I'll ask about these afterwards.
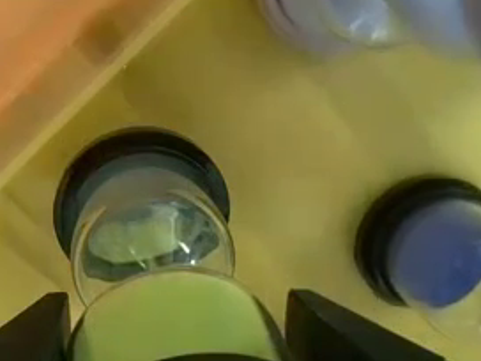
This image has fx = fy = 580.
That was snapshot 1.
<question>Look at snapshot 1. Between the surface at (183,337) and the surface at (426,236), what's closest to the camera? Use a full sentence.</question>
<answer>In the depth comparison of the surface at (183,337) and the surface at (426,236), the closer one is the surface at (183,337).</answer>
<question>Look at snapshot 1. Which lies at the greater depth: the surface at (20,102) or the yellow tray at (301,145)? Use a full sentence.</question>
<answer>Between the yellow tray at (301,145) and the surface at (20,102), the one that lies farther from the camera is the yellow tray at (301,145).</answer>
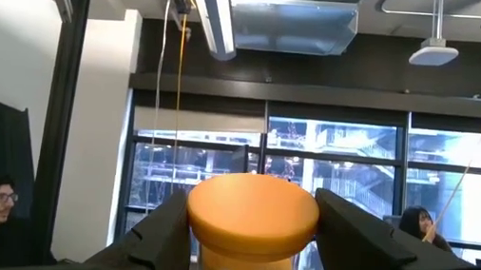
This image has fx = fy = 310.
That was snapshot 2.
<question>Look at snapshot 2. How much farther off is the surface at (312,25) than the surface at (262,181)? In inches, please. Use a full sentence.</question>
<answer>The difference in camera distance, the surface at (312,25) minus the surface at (262,181), is 117.3 inches.</answer>
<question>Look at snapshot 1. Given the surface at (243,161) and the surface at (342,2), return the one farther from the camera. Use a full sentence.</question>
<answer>Comparing how far the surface at (243,161) and the surface at (342,2) are from the camera, the farther is the surface at (243,161).</answer>
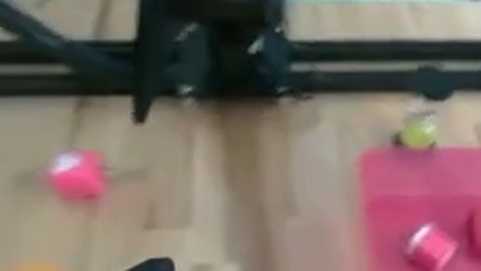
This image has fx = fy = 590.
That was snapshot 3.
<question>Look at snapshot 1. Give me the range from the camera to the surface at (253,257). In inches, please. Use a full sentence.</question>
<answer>The z-distance from the camera to the surface at (253,257) is 7.6 inches.</answer>
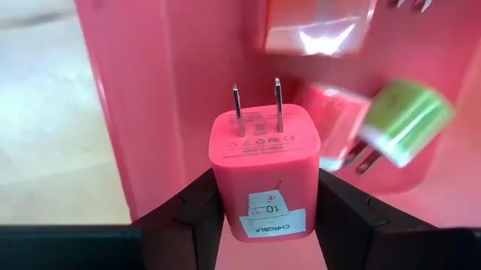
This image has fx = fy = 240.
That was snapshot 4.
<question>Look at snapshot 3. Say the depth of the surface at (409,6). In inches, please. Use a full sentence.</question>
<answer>From where the picture was taken, the surface at (409,6) is about 31.7 inches away.</answer>
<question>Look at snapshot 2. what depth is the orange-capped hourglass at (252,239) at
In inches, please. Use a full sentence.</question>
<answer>The orange-capped hourglass at (252,239) lies at roughly 3.4 inches from the camera.</answer>
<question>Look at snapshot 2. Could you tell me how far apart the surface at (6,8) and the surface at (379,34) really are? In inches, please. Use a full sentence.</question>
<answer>Measured in 3D, the distance from the surface at (6,8) to the surface at (379,34) is 152.9 inches.</answer>
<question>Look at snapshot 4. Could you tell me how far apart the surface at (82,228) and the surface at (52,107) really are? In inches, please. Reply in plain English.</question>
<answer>Straight-line distance, the surface at (82,228) to the surface at (52,107): 3.9 inches.</answer>
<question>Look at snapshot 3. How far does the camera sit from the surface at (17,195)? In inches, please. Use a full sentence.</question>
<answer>Looking through the camera, the surface at (17,195) is about 23.9 inches away.</answer>
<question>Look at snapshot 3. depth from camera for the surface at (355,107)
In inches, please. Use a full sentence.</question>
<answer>The surface at (355,107) has a depth from the camera of 26.6 inches.</answer>
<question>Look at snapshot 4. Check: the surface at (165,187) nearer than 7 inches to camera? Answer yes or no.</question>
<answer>Yes</answer>
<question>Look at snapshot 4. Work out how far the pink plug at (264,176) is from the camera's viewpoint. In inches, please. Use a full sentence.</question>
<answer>The z-distance from the camera to the pink plug at (264,176) is 2.9 inches.</answer>
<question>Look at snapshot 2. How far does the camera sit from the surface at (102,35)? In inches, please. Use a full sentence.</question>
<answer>The surface at (102,35) lies at roughly 145.4 inches from the camera.</answer>
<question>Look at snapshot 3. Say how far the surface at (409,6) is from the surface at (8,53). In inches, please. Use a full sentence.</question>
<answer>The surface at (409,6) and the surface at (8,53) sit about 20.0 inches from each other.</answer>
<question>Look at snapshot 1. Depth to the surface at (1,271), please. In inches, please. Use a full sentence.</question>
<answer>Along the camera's viewing axis, the surface at (1,271) is 6.7 inches out.</answer>
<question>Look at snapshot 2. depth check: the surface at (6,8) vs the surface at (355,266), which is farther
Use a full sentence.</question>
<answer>From the camera's viewpoint, the farther of the surface at (6,8) and the surface at (355,266) is the surface at (6,8).</answer>
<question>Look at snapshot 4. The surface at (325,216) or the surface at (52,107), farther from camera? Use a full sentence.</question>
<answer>Comparing the surface at (52,107) and the surface at (325,216), the more distant object is the surface at (52,107).</answer>
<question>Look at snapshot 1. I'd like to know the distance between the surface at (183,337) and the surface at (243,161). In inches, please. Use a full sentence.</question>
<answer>The distance from the surface at (183,337) to the surface at (243,161) is 4.3 inches.</answer>
